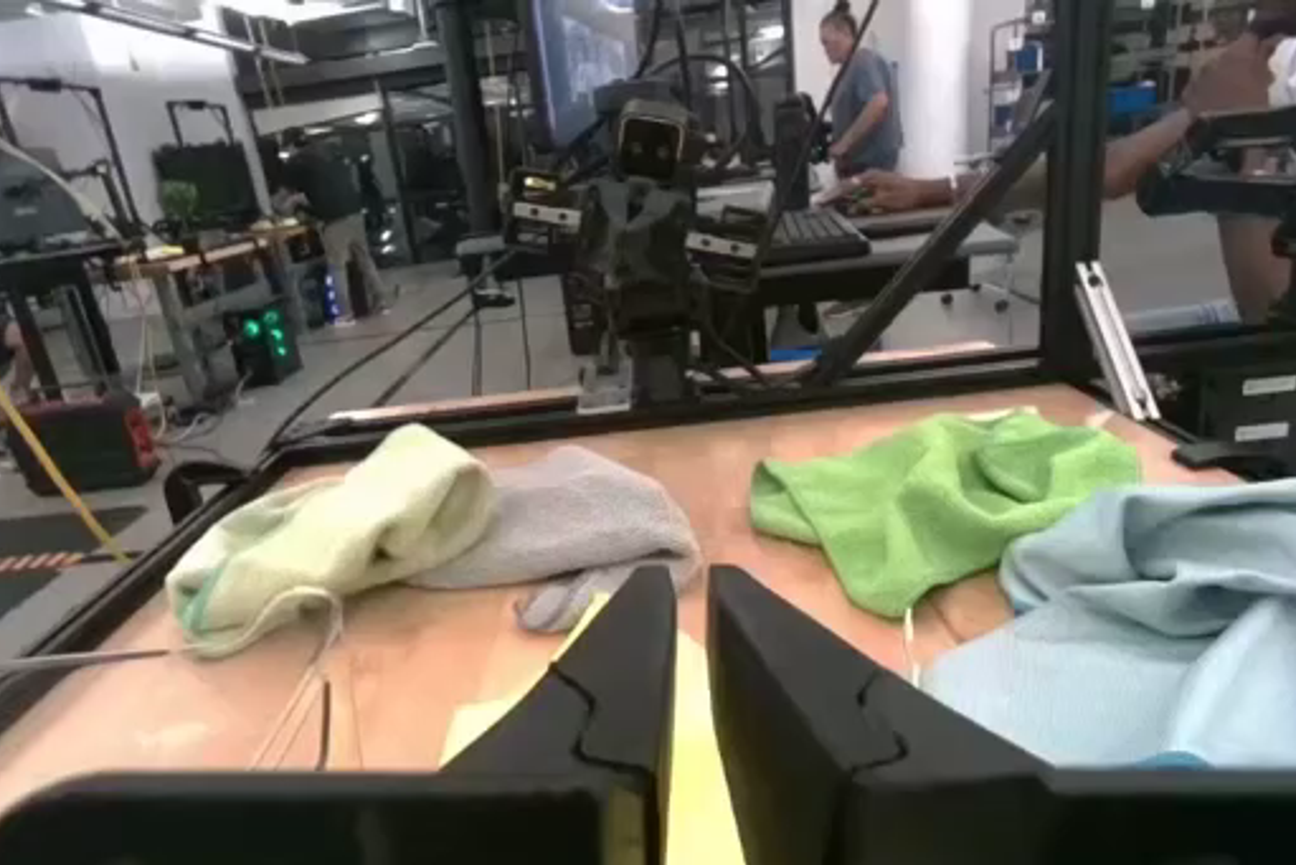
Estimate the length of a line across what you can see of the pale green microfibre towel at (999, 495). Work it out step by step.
Real size ≈ 20.3 cm
Opposite edges: (813, 544), (1137, 460)
Apparent size = sqrt((1137 - 813)^2 + (544 - 460)^2) = 335 px
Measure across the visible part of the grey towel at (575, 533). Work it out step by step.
Real size ≈ 16.3 cm
Opposite edges: (428, 588), (670, 498)
Apparent size = sqrt((670 - 428)^2 + (588 - 498)^2) = 258 px
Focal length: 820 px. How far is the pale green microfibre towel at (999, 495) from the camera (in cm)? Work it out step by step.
Depth = focal length * real size / apparent size = 820 * 20.3 / 335 = 49.7 cm
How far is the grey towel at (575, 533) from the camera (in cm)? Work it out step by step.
Depth = focal length * real size / apparent size = 820 * 16.3 / 258 = 51.8 cm
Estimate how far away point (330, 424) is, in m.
0.839
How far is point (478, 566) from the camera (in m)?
0.514
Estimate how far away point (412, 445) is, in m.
0.554
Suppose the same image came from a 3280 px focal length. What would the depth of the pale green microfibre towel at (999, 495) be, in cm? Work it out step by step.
Depth = focal length * real size / apparent size = 3280 * 20.3 / 335 = 198.8 cm
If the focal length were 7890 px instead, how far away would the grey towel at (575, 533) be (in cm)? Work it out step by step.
Depth = focal length * real size / apparent size = 7890 * 16.3 / 258 = 498.5 cm
